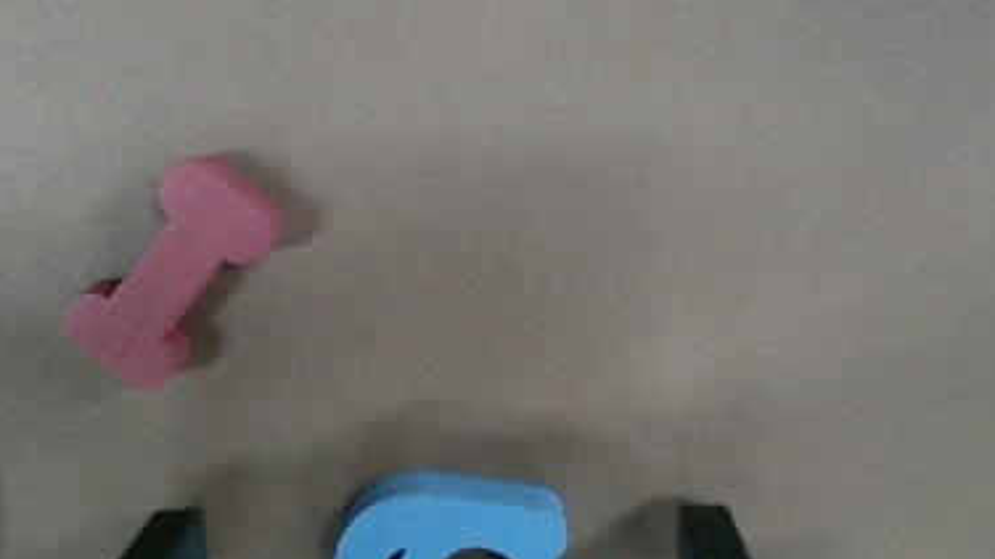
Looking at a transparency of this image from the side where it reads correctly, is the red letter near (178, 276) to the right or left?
Left
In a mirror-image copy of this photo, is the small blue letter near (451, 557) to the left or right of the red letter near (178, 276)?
Left
